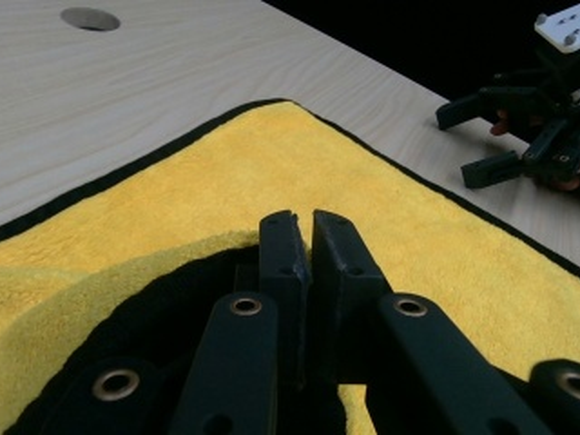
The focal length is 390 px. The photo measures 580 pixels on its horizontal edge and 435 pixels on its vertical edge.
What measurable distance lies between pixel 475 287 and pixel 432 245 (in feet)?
0.120

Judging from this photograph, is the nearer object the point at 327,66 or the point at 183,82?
the point at 183,82

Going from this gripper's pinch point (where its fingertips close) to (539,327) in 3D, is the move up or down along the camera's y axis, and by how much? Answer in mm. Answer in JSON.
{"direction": "down", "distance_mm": 59}

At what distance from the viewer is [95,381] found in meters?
0.053

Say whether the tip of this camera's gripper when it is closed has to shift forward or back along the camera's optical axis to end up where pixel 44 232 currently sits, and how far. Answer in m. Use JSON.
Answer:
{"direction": "forward", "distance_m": 0.068}

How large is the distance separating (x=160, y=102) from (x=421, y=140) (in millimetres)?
238

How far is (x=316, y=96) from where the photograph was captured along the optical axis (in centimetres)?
37.2

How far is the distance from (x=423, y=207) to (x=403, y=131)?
4.43 inches

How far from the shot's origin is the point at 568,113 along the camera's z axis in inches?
12.36

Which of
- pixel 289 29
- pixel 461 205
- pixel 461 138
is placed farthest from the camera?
pixel 289 29

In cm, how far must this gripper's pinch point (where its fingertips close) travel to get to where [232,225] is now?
11.6

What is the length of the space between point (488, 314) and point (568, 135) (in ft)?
0.535

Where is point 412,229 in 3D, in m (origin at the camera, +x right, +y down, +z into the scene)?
(0.083, 0.008, 0.273)

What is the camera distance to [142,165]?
0.769ft

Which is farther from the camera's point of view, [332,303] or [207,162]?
[207,162]

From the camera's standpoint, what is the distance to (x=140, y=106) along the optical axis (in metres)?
0.278

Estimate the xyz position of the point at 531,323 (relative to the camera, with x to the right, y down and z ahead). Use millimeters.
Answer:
(146, 64, 245)

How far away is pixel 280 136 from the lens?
30.3cm

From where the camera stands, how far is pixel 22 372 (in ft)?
0.382

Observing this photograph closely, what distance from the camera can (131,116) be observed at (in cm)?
26.6

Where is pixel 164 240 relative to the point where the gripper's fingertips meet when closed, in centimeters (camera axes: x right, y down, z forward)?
(-6.8, 0.4, 8.4)

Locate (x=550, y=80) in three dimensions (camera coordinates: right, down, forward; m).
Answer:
(0.215, -0.113, 0.336)

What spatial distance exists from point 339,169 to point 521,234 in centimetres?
14.6

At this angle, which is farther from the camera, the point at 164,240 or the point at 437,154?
the point at 437,154

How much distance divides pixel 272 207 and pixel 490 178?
18.9 cm

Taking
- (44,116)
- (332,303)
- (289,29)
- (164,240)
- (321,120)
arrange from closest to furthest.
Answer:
(332,303), (164,240), (44,116), (321,120), (289,29)

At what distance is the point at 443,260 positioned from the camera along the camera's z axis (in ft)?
0.868
